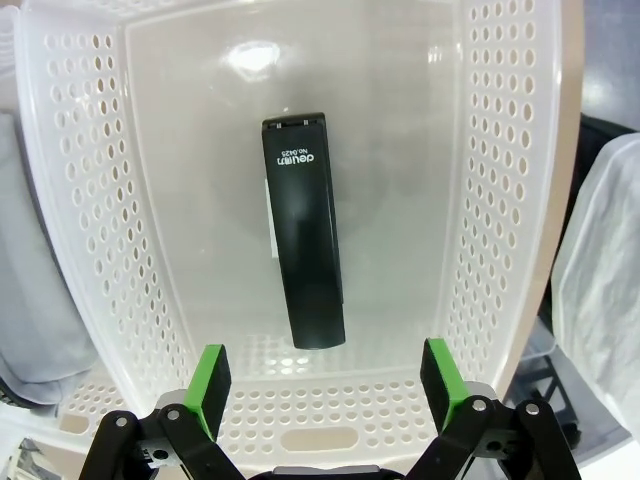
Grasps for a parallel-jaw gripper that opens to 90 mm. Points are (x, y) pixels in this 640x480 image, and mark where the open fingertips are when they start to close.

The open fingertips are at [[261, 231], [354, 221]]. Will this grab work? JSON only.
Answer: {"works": true}

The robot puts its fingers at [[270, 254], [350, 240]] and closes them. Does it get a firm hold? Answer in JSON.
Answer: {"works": true}

